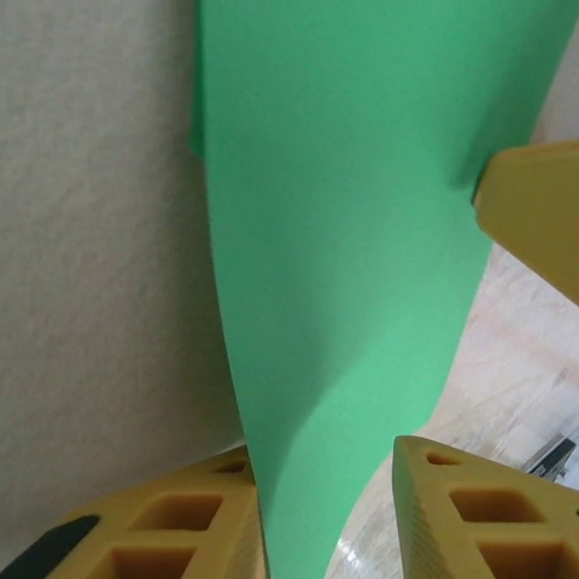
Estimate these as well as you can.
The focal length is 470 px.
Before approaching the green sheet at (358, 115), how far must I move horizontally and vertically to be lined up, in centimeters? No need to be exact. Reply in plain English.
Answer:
Just 0 cm to the right and 6 cm up.
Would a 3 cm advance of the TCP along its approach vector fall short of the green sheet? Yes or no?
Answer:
no
